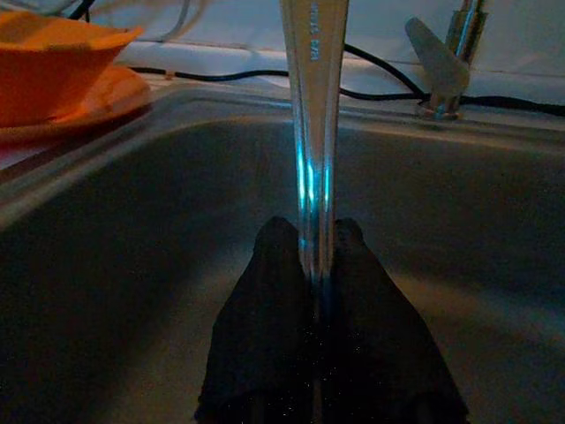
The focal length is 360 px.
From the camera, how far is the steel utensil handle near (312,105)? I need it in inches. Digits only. 3.2
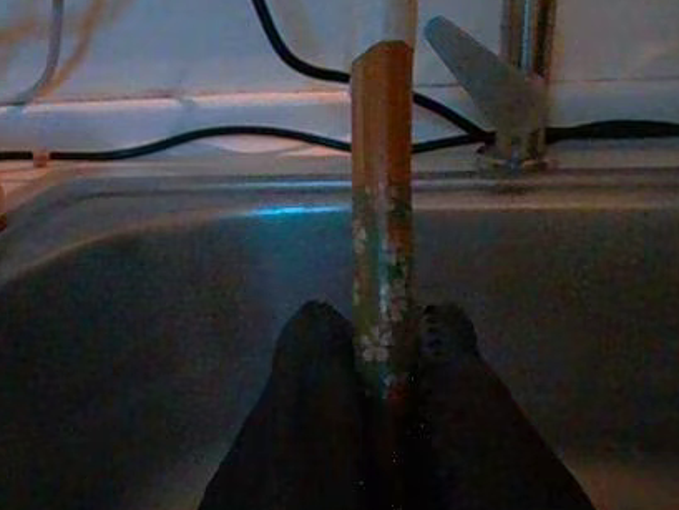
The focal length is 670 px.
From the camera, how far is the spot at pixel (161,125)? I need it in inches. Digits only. 17.2
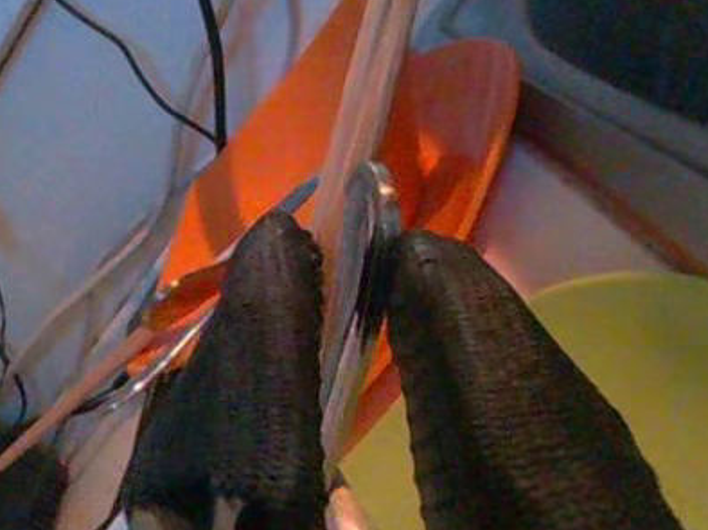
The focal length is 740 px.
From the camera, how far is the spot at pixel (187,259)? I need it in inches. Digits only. 15.0
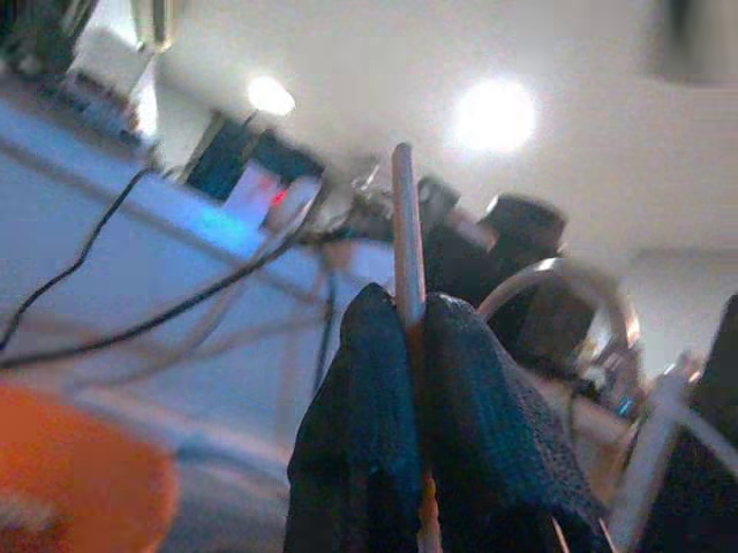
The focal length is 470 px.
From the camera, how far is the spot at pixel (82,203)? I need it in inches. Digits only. 15.3
